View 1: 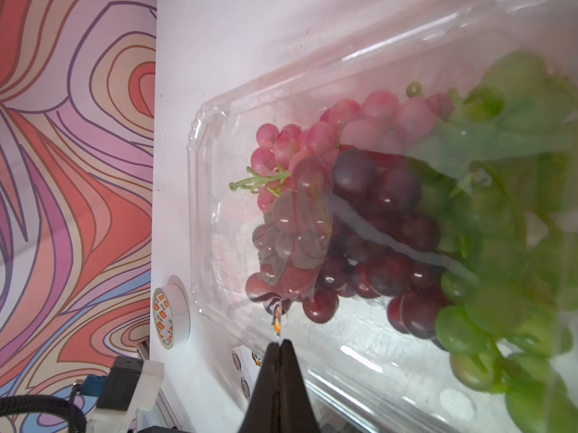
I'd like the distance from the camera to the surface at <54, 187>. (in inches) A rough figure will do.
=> 16 in.
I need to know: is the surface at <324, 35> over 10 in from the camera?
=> No.
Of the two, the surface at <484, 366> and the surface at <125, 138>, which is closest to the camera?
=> The surface at <484, 366>.
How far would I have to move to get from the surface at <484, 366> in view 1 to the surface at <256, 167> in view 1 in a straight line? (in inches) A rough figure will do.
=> 7 in.
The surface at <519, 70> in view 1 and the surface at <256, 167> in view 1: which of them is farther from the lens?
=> The surface at <256, 167> in view 1.
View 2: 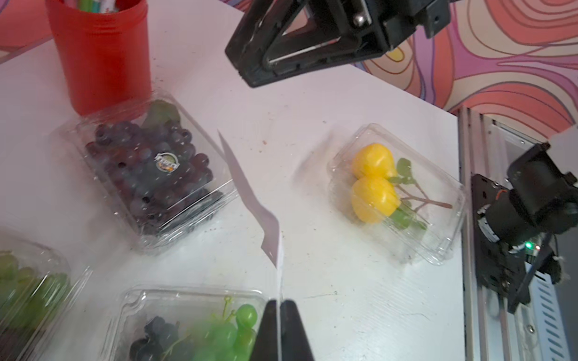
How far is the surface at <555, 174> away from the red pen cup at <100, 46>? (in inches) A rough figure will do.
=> 22 in.
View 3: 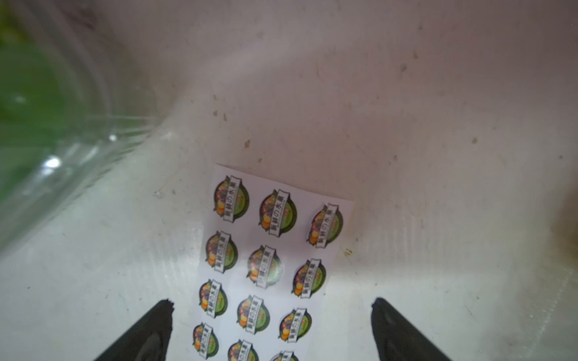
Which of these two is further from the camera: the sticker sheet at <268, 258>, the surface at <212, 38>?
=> The sticker sheet at <268, 258>.
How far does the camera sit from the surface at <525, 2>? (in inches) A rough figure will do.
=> 4 in.
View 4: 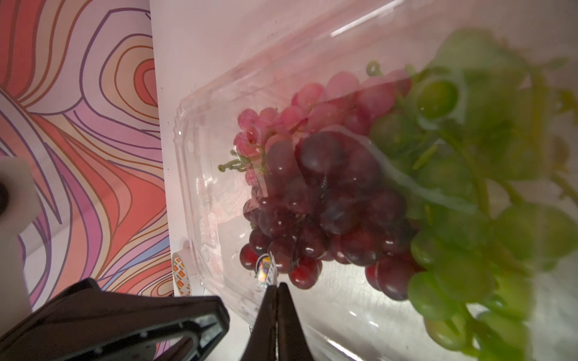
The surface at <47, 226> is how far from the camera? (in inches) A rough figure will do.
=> 15 in.
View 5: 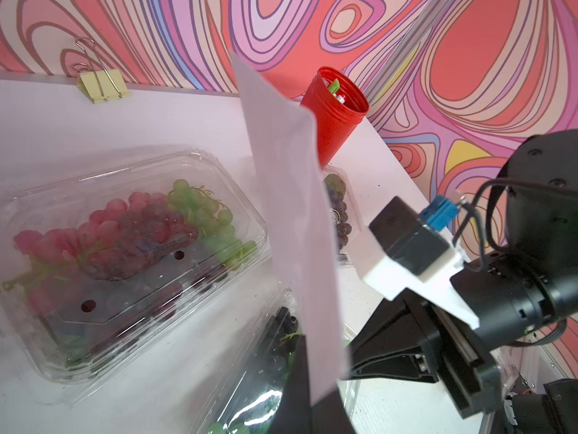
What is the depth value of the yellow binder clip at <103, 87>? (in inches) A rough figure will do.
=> 14 in.
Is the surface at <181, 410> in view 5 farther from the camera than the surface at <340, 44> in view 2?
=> Yes.
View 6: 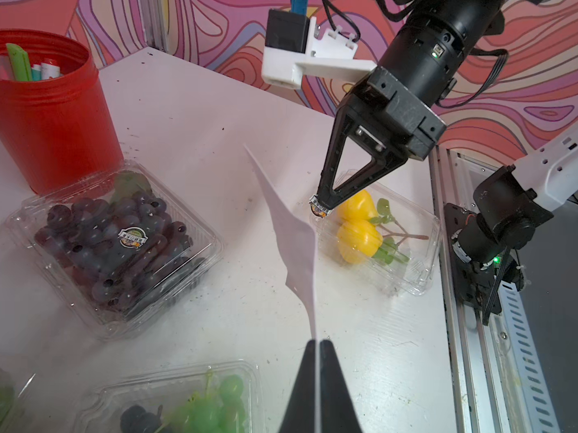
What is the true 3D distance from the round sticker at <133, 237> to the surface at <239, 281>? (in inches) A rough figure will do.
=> 5 in.
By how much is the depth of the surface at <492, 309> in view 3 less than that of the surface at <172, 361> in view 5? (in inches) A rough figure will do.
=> 5 in.
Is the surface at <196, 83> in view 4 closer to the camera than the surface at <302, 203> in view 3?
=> No.
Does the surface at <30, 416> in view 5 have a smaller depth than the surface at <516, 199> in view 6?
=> Yes.
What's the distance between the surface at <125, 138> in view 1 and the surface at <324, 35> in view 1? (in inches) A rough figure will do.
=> 17 in.
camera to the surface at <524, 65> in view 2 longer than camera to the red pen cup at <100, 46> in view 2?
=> Yes.
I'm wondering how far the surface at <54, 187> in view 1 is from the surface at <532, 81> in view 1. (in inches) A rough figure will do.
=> 23 in.
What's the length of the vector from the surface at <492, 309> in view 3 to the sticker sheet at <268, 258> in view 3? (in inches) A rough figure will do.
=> 5 in.
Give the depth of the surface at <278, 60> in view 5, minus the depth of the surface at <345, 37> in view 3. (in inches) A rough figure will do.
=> 17 in.
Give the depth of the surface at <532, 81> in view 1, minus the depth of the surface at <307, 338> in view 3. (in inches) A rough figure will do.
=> -2 in.
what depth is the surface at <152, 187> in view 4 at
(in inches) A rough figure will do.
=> 20 in.
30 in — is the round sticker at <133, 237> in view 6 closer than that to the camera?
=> Yes.
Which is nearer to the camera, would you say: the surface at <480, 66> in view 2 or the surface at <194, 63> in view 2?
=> The surface at <194, 63> in view 2.
